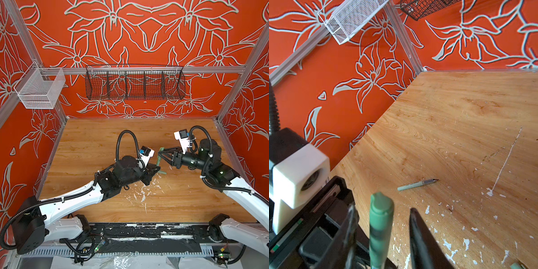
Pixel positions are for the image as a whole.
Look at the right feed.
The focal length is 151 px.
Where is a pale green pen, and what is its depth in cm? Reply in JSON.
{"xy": [417, 184], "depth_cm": 41.7}
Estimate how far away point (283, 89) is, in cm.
60.0
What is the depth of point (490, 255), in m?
0.262
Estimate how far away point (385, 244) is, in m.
0.082
